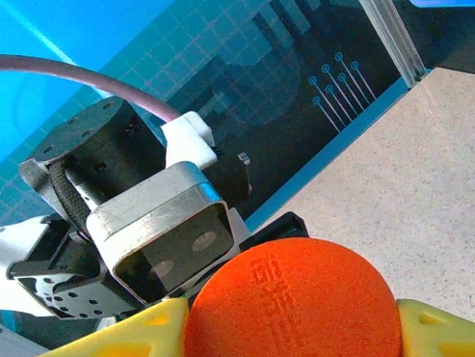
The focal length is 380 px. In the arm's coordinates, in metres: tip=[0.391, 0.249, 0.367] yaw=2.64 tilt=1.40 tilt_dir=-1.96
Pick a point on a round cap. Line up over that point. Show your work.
Round cap: pixel (293, 333)
Going straight down, the gripper lands at: (295, 322)
Gap right in the image ~ 0.007 m
Gap up in the image ~ -0.010 m
Image right, in the arm's axes = (cos(yaw), sin(yaw)) = (cos(2.64), sin(2.64)) = (-0.877, 0.481)
Image up, in the arm's axes = (-sin(yaw), cos(yaw)) = (-0.481, -0.877)
Move = gap right * image right + gap up * image up = 0.007 * (-0.877, 0.481) + (-0.010) * (-0.481, -0.877) = (-0.001, 0.012) m
Goal = tip + move = (0.391, 0.249) + (-0.001, 0.012) = (0.390, 0.261) m
Length of the move = sqrt((-0.001)**2 + 0.012**2) = 0.012 m
Lined up before moving (within 0.02 m)? 0.012 < 0.02, so yes
